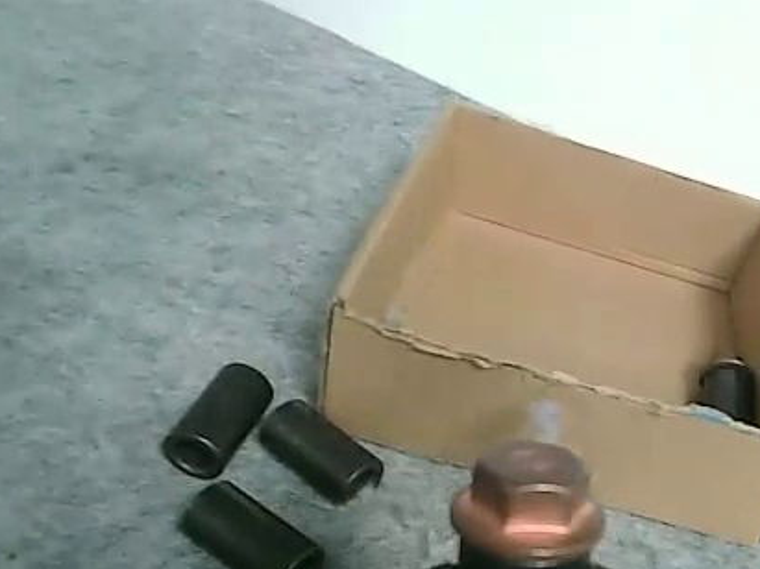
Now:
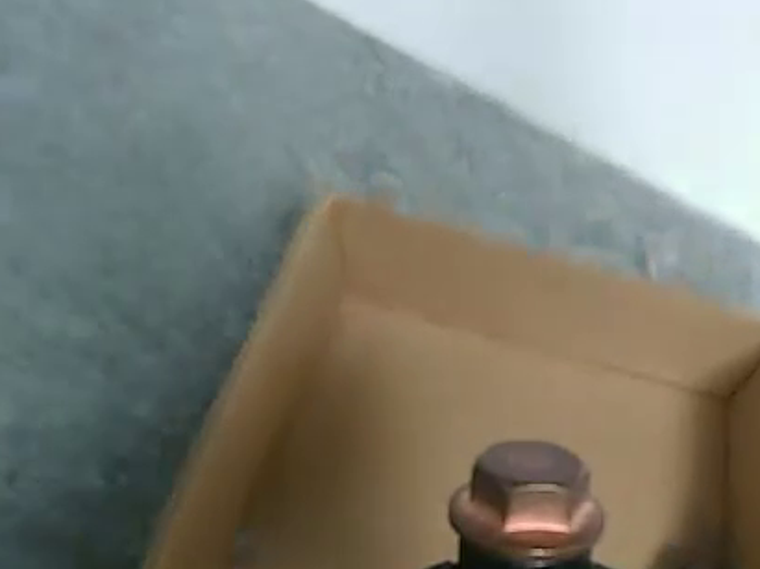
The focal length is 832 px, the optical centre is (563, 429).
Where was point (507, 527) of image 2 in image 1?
moved
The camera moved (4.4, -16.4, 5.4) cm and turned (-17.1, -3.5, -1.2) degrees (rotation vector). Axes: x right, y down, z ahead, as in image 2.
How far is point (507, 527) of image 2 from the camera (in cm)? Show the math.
Match in image 1: it moved, so can't triangulate
Depth ≈ 10.6 cm
